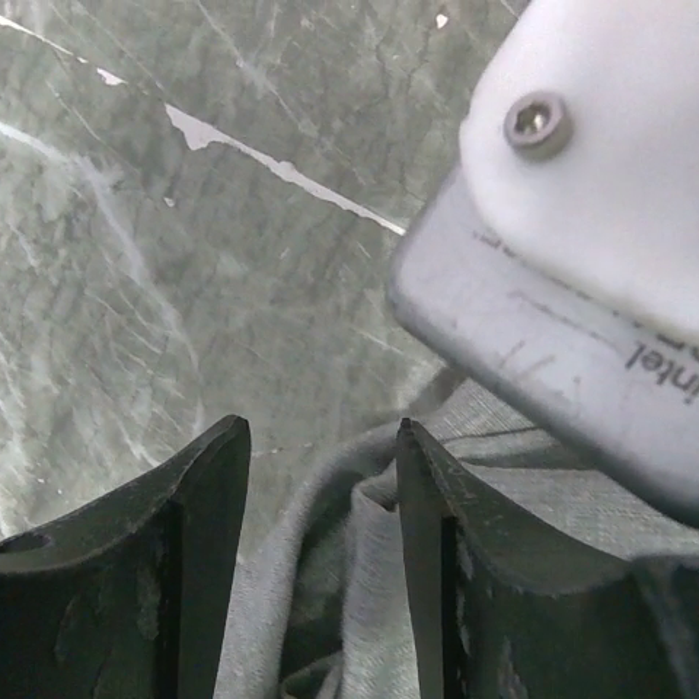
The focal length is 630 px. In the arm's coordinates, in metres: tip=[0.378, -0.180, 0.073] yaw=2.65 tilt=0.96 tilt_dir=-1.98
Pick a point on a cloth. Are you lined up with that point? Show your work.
Cloth: at (316, 626)
Spot straight below the gripper: (346, 418)
Offset right in the picture ≈ -0.009 m
Offset up in the picture ≈ -0.070 m
Picture right, in the arm's axes = (cos(yaw), sin(yaw)) = (cos(2.65), sin(2.65)) = (-0.882, 0.472)
Picture up, in the arm's axes = (-sin(yaw), cos(yaw)) = (-0.472, -0.882)
Move = offset right · picture right + offset up · picture up = -0.009 · (-0.882, 0.472) + (-0.070) · (-0.472, -0.882) = (0.041, 0.057) m
Goal = tip + move = (0.378, -0.180) + (0.041, 0.057) = (0.419, -0.123) m
Distance to move = √(0.041² + 0.057²) = 0.070 m
Lined up (within 0.02 m)? 0.070 ≥ 0.02, so no
